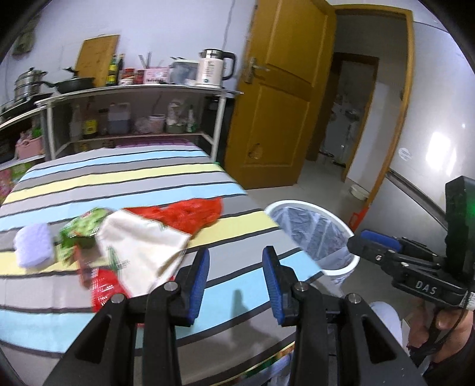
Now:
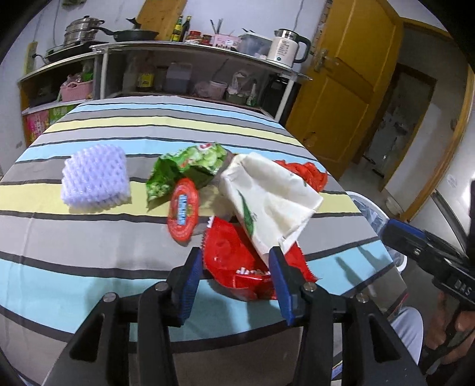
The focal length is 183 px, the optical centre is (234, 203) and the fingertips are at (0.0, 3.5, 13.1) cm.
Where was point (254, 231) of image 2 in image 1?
[120, 277]
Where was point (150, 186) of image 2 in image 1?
[63, 249]
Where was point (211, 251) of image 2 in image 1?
[97, 294]
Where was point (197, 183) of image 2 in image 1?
[84, 245]
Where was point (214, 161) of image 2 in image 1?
[92, 225]
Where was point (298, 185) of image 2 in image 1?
[155, 230]
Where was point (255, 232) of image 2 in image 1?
[121, 278]
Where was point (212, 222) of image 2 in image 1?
[98, 272]
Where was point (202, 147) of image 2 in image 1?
[83, 216]
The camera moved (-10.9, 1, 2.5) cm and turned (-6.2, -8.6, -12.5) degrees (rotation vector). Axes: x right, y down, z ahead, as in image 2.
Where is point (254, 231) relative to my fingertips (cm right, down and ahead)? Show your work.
Same point in image 1: (120, 277)
Lens distortion: too large to triangulate
Estimated depth ≈ 13.0 cm
Right of the camera = (x − centre x) × depth ÷ focal length = (254 − 234) × 13.0 ÷ 183 = 1.4 cm
Down from the camera = (y − centre y) × depth ÷ focal length = (231 − 203) × 13.0 ÷ 183 = 2.0 cm
From the fingertips = (right, down, depth) − fingertips = (1.4, 2.0, 13.0) − (0.0, 3.5, 13.1) = (1.4, -1.5, -0.1) cm
Is that point where the fingertips would close? maybe
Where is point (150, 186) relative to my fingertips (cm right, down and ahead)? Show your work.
Same point in image 1: (63, 249)
Lens distortion: too large to triangulate
Estimated depth ≈ 13.7 cm
Right of the camera ≈ -6.8 cm
Down from the camera ≈ -1.5 cm
From the fingertips = (right, down, depth) − fingertips = (-6.8, -1.5, 13.7) − (0.0, 3.5, 13.1) = (-6.8, -5.0, 0.6) cm
Is that point where the fingertips would close? no
